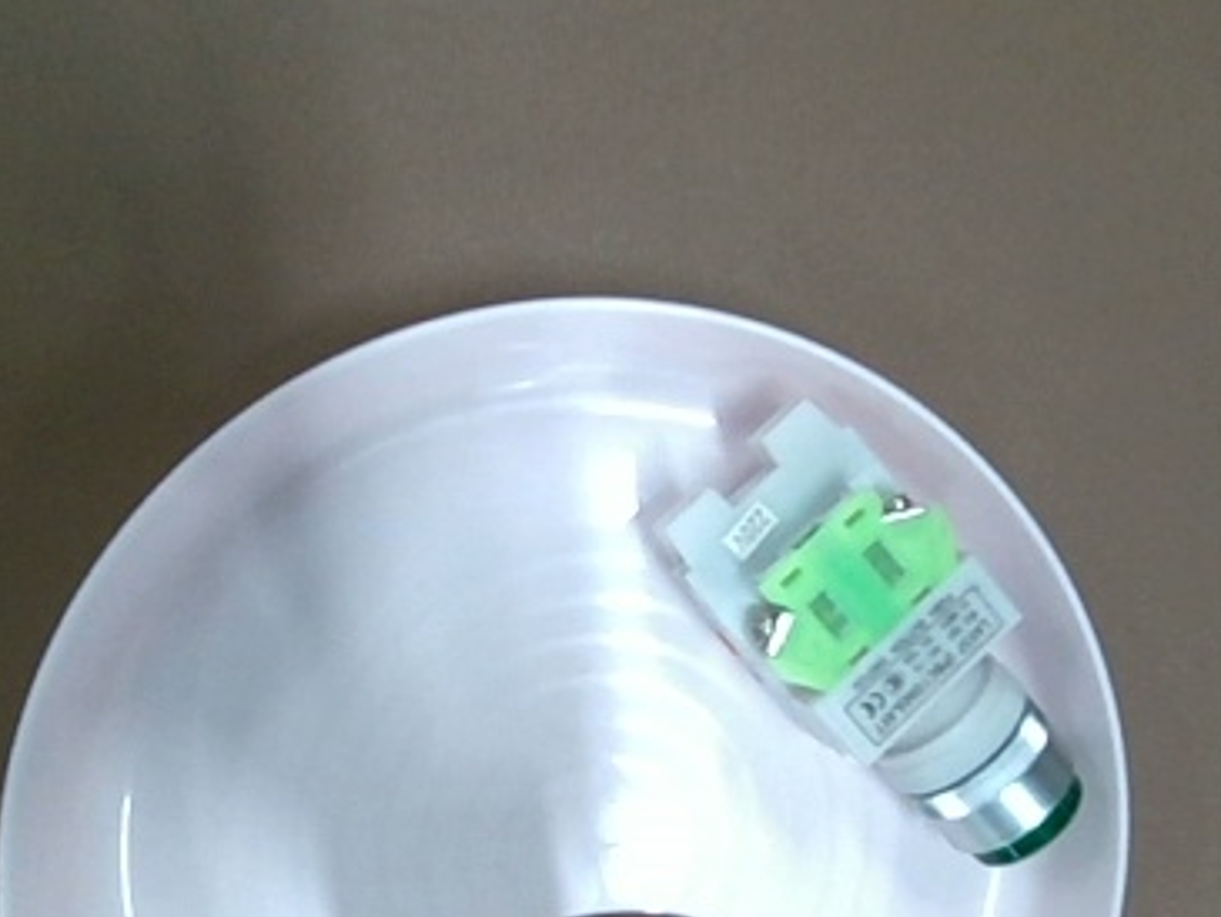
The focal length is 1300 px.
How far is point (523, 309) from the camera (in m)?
0.195
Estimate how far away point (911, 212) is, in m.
0.226
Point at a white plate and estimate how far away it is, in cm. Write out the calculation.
Location: (386, 704)
Opposite edges: (7, 784), (1116, 723)
Span in the image = √((1116 - 7)² + (784 - 723)²) = 1111 px
Real span ≈ 17.6 cm
Depth = focal length · real span / span in the image = 1300 · 17.6 / 1111 = 20.6 cm
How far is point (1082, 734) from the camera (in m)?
0.226
